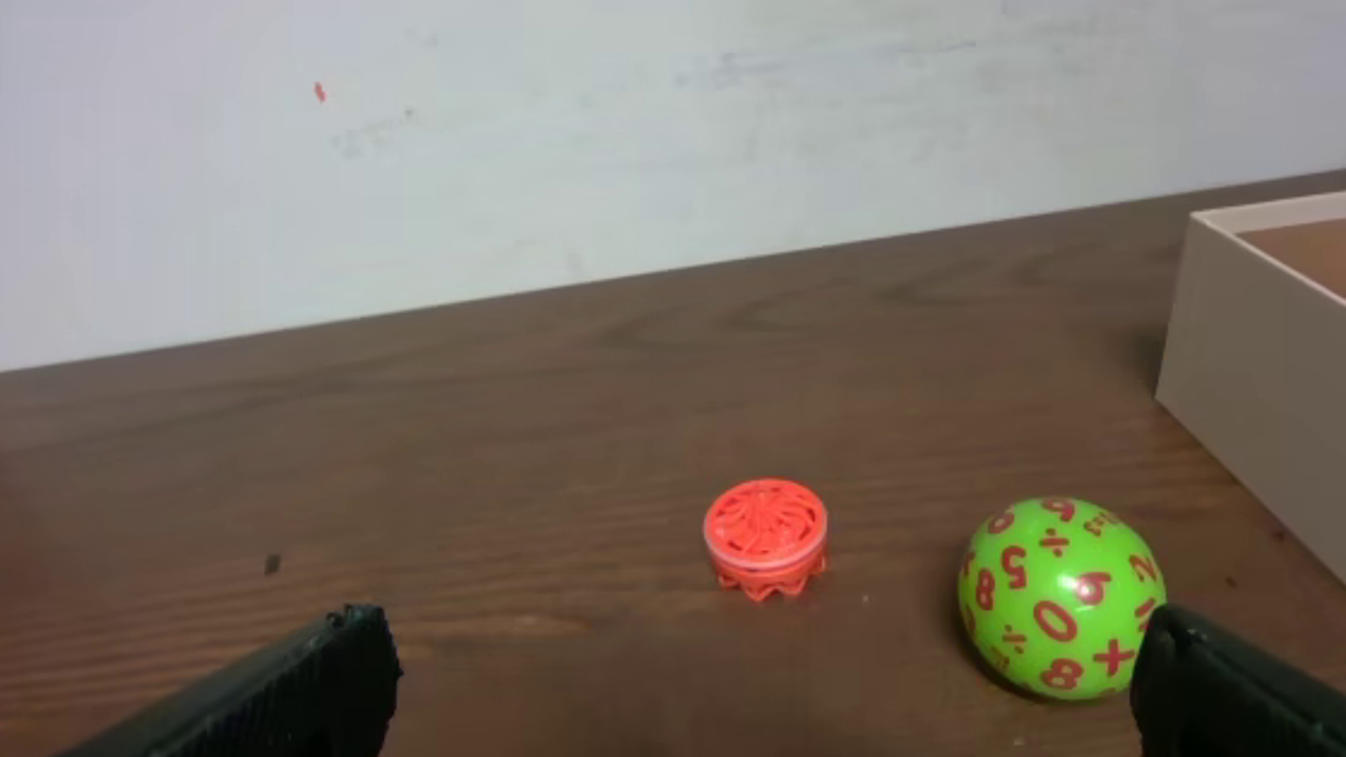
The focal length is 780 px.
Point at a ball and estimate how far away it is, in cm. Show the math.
Position in the image: (1063, 589)
Edges: (1017, 686), (1096, 505)
Apparent span = √((1096 − 1017)² + (686 − 505)²) = 197 px
Actual span ≈ 6.3 cm
Distance from the camera = focal length × actual span ÷ apparent span = 780 × 6.3 ÷ 197 = 24.9 cm
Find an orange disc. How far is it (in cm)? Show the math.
Position in the image: (763, 525)
Edges: (705, 539), (825, 539)
Apparent span = 825 − 705 = 120 px
Actual span ≈ 4.9 cm
Distance from the camera = focal length × actual span ÷ apparent span = 780 × 4.9 ÷ 120 = 31.9 cm
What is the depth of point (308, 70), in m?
0.506
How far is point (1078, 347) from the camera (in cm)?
45.4
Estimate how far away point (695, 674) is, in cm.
29.2
